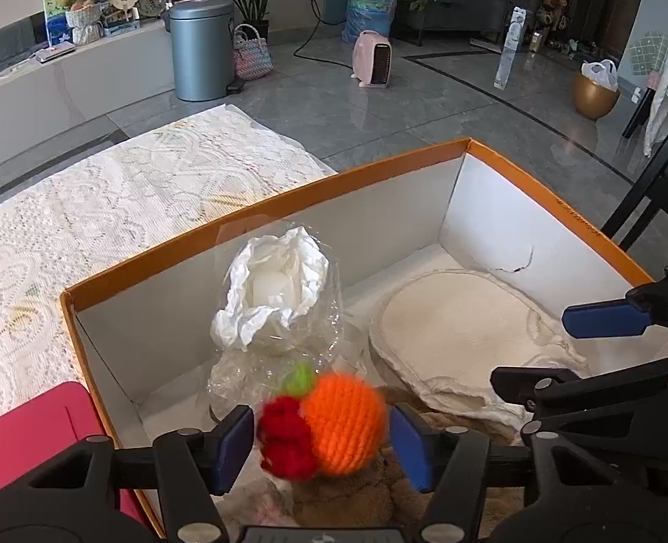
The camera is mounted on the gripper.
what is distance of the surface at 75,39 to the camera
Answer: 1191 millimetres.
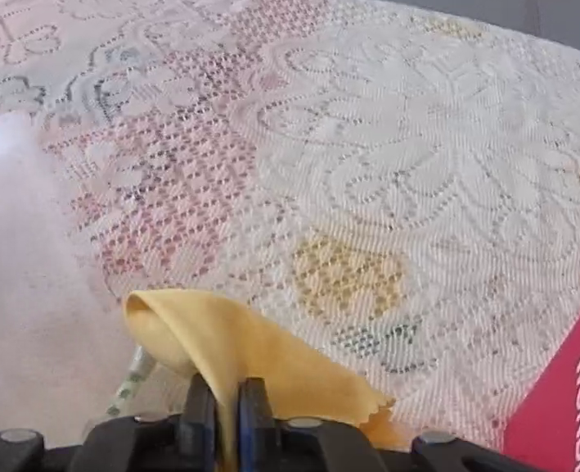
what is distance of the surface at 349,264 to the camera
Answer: 247 millimetres.
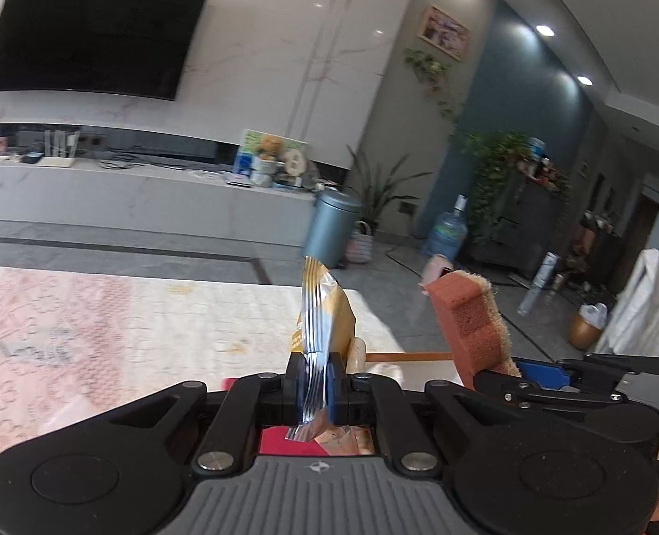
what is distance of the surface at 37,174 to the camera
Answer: 1188 millimetres.
